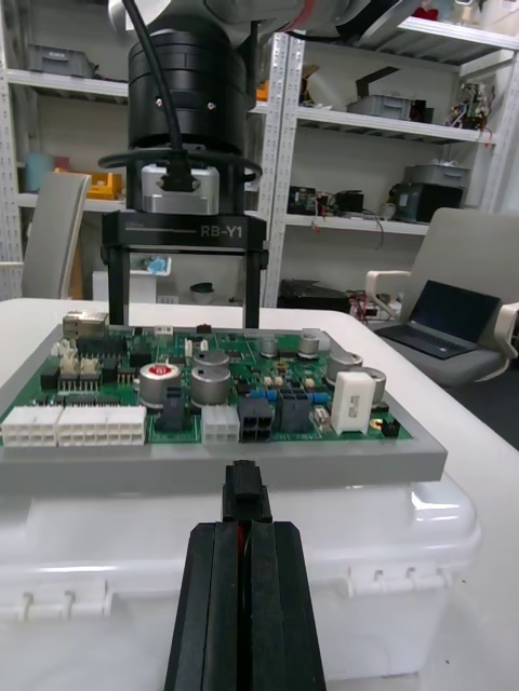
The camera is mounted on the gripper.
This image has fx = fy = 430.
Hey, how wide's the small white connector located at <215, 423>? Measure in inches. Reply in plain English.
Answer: It's about 0.6 inches across.
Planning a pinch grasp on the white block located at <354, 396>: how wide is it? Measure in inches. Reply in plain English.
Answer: Approximately 0.6 inches.
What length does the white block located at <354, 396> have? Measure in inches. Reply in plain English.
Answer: I'd say 1.0 inches.
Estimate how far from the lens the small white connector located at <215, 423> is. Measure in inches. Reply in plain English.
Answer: 6.6 inches, roughly.
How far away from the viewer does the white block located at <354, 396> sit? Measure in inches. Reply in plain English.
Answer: Roughly 7.0 inches from the viewpoint.
